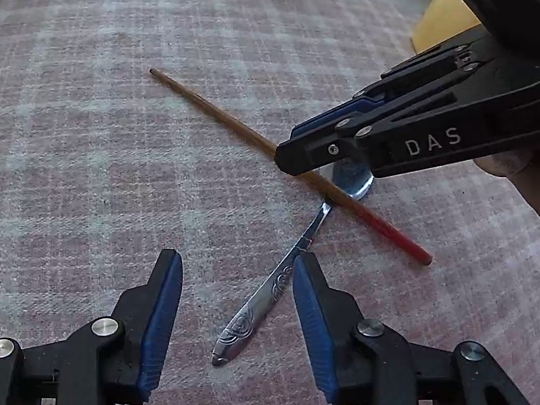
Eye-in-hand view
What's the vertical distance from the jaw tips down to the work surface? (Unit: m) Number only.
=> 0.04
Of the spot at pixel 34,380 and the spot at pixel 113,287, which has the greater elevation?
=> spot at pixel 34,380
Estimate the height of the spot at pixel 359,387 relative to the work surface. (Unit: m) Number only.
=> 0.10
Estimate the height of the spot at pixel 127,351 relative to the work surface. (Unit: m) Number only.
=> 0.08
